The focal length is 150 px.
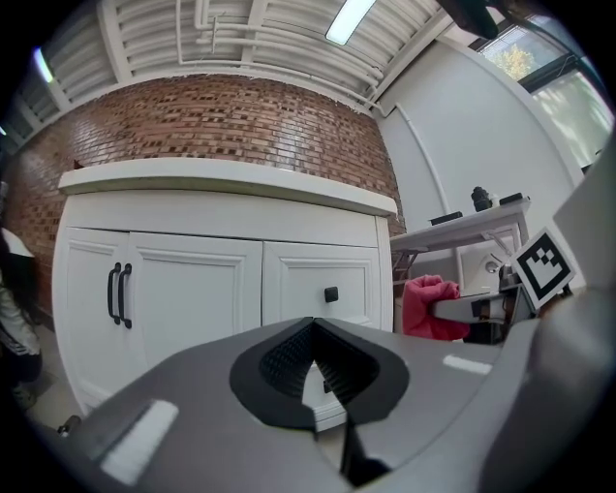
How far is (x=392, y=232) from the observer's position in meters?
1.078

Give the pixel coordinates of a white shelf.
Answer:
(464, 229)

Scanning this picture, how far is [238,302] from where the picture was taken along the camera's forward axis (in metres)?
0.241

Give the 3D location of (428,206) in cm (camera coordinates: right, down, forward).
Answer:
(100.3, -33.1, 99.1)

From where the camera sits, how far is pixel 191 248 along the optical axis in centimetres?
22.7

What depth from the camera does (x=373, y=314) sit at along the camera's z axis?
1.091 feet

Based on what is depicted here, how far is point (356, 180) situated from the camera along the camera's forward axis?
105.0 centimetres

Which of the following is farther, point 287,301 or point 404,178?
point 404,178

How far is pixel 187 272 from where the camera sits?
22.0 centimetres

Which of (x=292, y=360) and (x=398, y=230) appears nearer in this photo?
(x=292, y=360)

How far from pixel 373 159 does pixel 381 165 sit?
10.1cm

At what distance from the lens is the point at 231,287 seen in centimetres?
24.3

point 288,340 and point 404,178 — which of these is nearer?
point 288,340

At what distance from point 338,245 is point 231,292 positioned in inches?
9.55

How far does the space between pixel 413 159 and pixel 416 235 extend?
1.085 meters

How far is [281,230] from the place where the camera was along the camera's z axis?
0.291 metres

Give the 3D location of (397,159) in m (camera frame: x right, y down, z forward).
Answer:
(0.921, -0.900, 1.233)

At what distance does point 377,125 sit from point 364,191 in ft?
6.143

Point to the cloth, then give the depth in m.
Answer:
(428,303), 0.156 m
